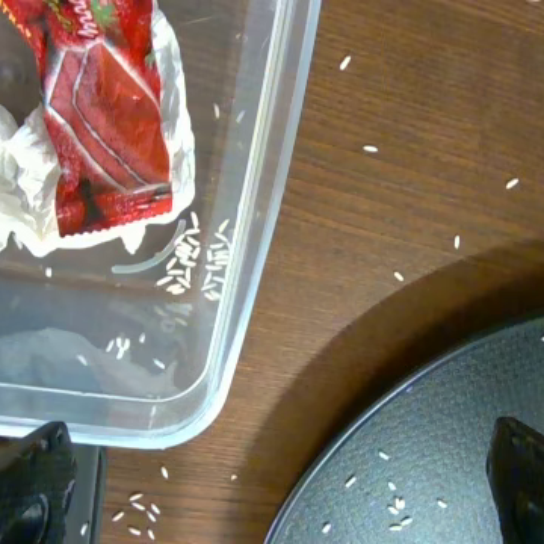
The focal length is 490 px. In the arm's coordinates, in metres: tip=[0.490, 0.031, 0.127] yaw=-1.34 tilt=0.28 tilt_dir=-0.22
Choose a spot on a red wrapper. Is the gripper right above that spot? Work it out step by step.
Red wrapper: pixel (88, 35)
Spot straight below the gripper: (247, 286)
Error right in the picture ≈ -0.057 m
Error up in the picture ≈ 0.099 m
Picture right, in the arm's axes = (cos(yaw), sin(yaw)) = (cos(-1.34), sin(-1.34)) = (0.229, -0.973)
Picture up, in the arm's axes = (-sin(yaw), cos(yaw)) = (0.973, 0.229)
Move = error right × picture right + error up × picture up = -0.057 × (0.229, -0.973) + 0.099 × (0.973, 0.229) = (0.083, 0.078) m
Goal = tip + move = (0.490, 0.031) + (0.083, 0.078) = (0.573, 0.109) m
Distance to move = √(0.083² + 0.078²) = 0.114 m
Lined up (within 0.02 m)? 0.114 ≥ 0.02, so no
